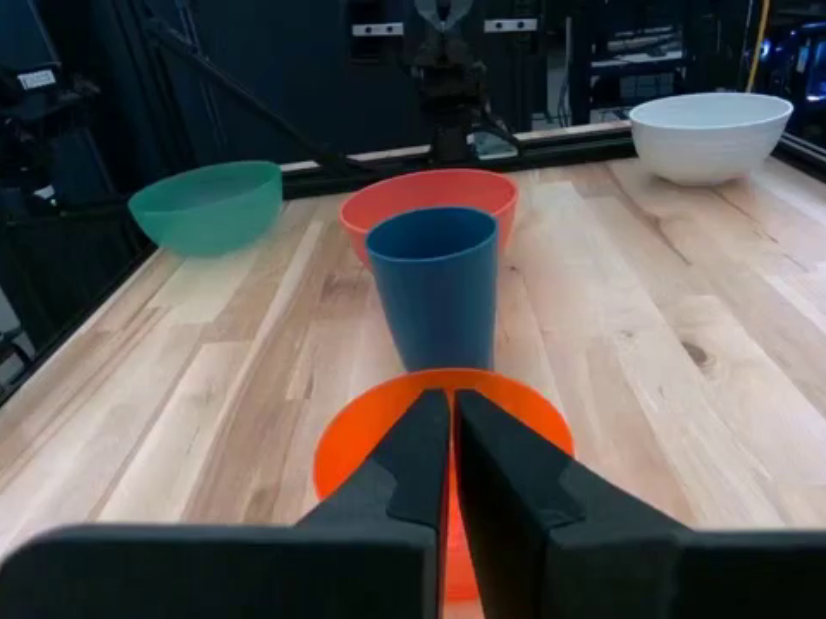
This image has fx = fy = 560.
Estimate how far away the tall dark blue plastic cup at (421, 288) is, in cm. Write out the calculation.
Real size ≈ 6.7 cm
Edge pixels: (378, 290), (495, 287)
Size in the image = √((495 − 378)² + (290 − 287)²) = 117 px
Distance = focal length × real size ÷ size in the image = 560 × 6.7 ÷ 117 = 32.1 cm
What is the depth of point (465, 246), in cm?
35.2
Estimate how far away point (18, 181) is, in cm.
75.9
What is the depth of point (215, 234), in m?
0.597
